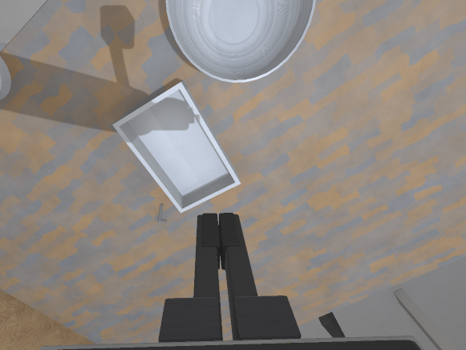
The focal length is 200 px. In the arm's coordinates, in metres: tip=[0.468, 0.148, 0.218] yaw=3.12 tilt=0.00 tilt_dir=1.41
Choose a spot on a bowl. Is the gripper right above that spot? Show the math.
Bowl: at (240, 15)
Where the gripper would land: (210, 134)
Error right in the picture ≈ 0.043 m
Error up in the picture ≈ 0.164 m
Picture right, in the arm's axes = (cos(yaw), sin(yaw)) = (cos(3.12), sin(3.12)) = (-1.000, 0.022)
Picture up, in the arm's axes = (-sin(yaw), cos(yaw)) = (-0.022, -1.000)
Move = error right × picture right + error up × picture up = 0.043 × (-1.000, 0.022) + 0.164 × (-0.022, -1.000) = (-0.047, -0.163) m
New position = tip + move = (0.468, 0.148) + (-0.047, -0.163) = (0.421, -0.015) m
Length of the move = √((-0.047)² + (-0.163)²) = 0.170 m
Lined up (within 0.02 m)? 0.170 ≥ 0.02, so no
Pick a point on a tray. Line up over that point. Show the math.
Tray: at (179, 148)
Where the gripper would land: (210, 134)
Error right in the picture ≈ -0.054 m
Error up in the picture ≈ -0.036 m
Picture right, in the arm's axes = (cos(yaw), sin(yaw)) = (cos(3.12), sin(3.12)) = (-1.000, 0.022)
Picture up, in the arm's axes = (-sin(yaw), cos(yaw)) = (-0.022, -1.000)
Move = error right × picture right + error up × picture up = -0.054 × (-1.000, 0.022) + (-0.036) × (-0.022, -1.000) = (0.055, 0.035) m
New position = tip + move = (0.468, 0.148) + (0.055, 0.035) = (0.523, 0.183) m
Length of the move = √(0.055² + 0.035²) = 0.065 m
Lined up to begin with (within 0.02 m)? 0.065 ≥ 0.02, so no
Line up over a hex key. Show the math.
Hex key: at (160, 214)
Where the gripper would land: (210, 134)
Error right in the picture ≈ -0.101 m
Error up in the picture ≈ -0.181 m
Picture right, in the arm's axes = (cos(yaw), sin(yaw)) = (cos(3.12), sin(3.12)) = (-1.000, 0.022)
Picture up, in the arm's axes = (-sin(yaw), cos(yaw)) = (-0.022, -1.000)
Move = error right × picture right + error up × picture up = -0.101 × (-1.000, 0.022) + (-0.181) × (-0.022, -1.000) = (0.105, 0.179) m
New position = tip + move = (0.468, 0.148) + (0.105, 0.179) = (0.573, 0.327) m
Length of the move = √(0.105² + 0.179²) = 0.208 m
Lined up to begin with (within 0.02 m)? 0.208 ≥ 0.02, so no
